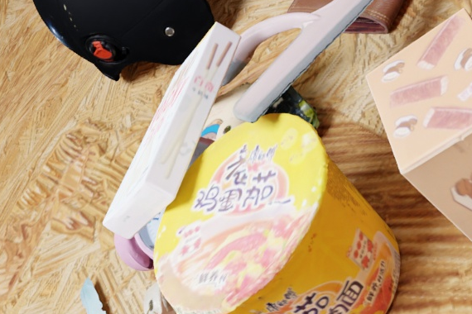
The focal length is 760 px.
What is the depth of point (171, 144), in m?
0.56
